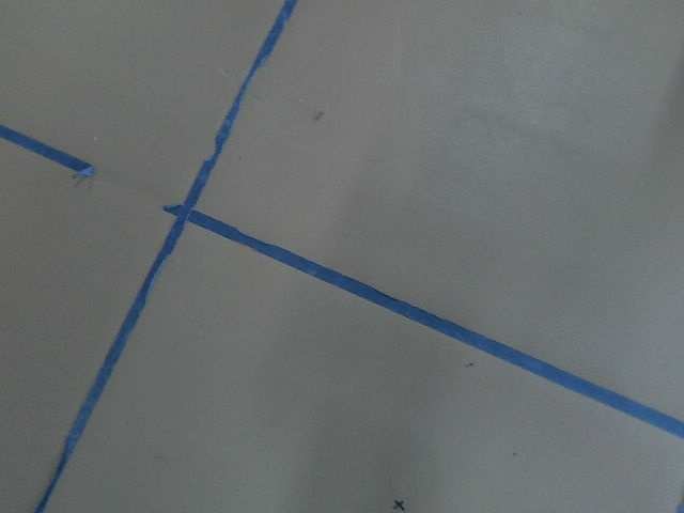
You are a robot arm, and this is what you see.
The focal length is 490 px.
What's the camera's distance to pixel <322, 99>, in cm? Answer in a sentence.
Pixel <322, 99> has a depth from the camera of 38.7 centimeters.
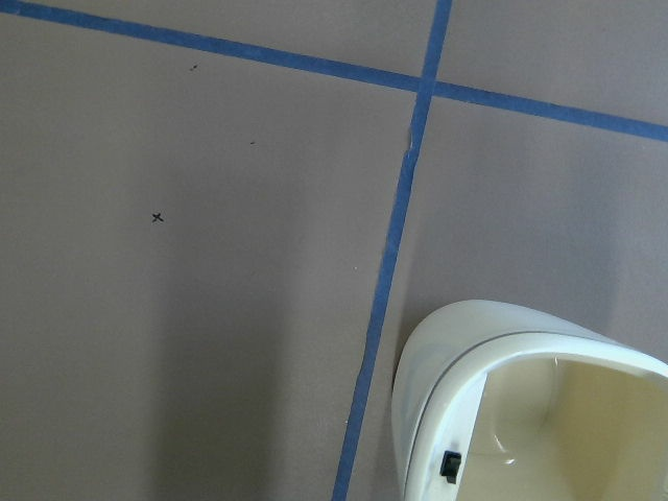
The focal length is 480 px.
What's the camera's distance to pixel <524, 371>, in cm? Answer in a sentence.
Pixel <524, 371> has a depth from the camera of 33.7 centimeters.
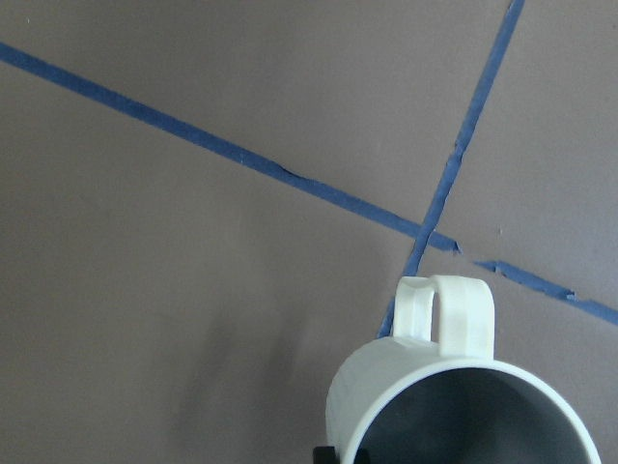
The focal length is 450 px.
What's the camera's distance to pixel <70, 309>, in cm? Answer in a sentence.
Pixel <70, 309> has a depth from the camera of 28.7 centimeters.
